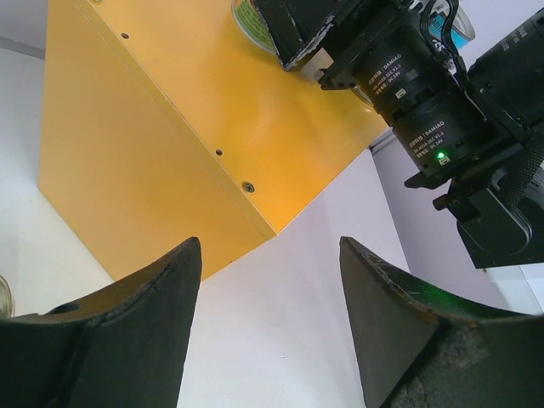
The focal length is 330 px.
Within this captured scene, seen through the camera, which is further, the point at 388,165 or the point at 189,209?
the point at 388,165

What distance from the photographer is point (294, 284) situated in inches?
25.79

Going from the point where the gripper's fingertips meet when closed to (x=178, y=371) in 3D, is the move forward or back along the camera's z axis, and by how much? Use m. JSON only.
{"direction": "back", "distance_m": 0.036}

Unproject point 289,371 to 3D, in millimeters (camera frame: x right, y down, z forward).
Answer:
(26, 288, 570)

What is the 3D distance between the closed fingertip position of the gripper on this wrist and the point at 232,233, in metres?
0.11

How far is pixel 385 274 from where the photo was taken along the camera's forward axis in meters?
0.10

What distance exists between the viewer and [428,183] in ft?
0.85

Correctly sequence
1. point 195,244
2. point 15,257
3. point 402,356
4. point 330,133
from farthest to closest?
point 15,257
point 330,133
point 195,244
point 402,356

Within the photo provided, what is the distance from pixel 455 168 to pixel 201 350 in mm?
439

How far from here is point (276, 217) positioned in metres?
0.23

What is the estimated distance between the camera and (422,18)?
0.781ft

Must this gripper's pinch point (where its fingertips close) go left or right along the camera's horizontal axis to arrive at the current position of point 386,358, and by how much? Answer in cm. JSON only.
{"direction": "right", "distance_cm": 3.2}

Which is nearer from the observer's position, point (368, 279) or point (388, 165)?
point (368, 279)

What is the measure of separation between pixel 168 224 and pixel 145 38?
15.4 centimetres

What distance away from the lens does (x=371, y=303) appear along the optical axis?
3.98 inches

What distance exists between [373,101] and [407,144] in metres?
0.04

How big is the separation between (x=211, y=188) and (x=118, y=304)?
0.17 m

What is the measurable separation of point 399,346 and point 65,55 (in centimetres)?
31.4

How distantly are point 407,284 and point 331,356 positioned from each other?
608 mm

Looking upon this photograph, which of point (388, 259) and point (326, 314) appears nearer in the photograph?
point (326, 314)

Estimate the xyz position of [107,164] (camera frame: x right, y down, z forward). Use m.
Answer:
(-0.160, -0.038, 0.315)

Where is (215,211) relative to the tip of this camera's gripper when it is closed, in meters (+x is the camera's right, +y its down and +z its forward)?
(-0.043, -0.014, 0.102)

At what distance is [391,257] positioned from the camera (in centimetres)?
86.4

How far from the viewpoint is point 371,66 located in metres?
0.24

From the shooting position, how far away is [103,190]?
13.79 inches

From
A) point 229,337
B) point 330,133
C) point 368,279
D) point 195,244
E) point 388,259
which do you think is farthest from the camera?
point 388,259

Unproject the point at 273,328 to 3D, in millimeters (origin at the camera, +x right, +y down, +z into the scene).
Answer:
(-2, 220, 587)
